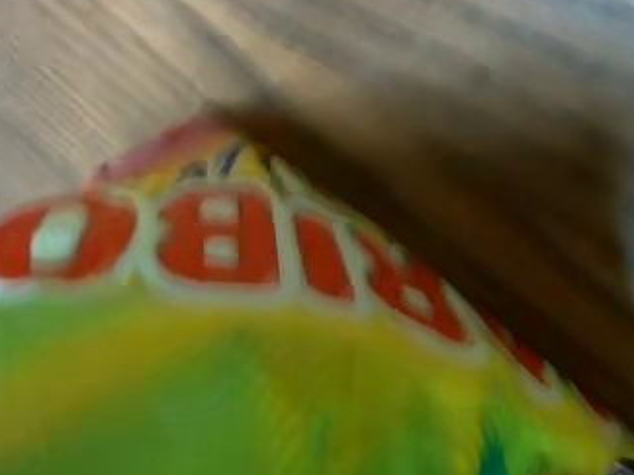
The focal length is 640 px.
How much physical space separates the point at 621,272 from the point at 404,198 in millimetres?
37

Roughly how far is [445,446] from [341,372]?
1.8 cm

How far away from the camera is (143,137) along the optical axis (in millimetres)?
150

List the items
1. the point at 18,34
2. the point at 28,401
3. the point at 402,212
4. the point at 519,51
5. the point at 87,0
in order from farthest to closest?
the point at 18,34 → the point at 87,0 → the point at 402,212 → the point at 519,51 → the point at 28,401

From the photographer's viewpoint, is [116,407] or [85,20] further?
[85,20]

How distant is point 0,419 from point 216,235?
0.117 feet

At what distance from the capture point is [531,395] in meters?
0.092

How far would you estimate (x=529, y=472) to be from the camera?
0.283ft

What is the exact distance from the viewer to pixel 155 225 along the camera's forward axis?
0.088 metres

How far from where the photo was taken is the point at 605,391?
0.334 feet

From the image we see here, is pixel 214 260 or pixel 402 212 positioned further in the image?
pixel 402 212

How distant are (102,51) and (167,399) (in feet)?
0.338

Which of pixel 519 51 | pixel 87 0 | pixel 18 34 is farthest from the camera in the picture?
pixel 18 34

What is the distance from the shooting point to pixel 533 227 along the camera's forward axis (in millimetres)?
97

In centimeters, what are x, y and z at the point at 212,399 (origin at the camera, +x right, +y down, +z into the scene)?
(-1.2, 1.8, 7.0)

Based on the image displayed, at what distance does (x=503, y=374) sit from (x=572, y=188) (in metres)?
0.029

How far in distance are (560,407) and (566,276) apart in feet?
0.066

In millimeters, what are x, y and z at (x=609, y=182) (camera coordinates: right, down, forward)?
(40, -8, 87)

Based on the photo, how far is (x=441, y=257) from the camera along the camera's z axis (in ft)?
0.364

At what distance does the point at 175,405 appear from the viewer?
0.224ft

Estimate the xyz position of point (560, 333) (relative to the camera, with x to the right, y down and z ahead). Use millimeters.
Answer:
(40, 16, 102)

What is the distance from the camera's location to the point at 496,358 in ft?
0.306

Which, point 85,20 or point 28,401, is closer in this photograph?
point 28,401
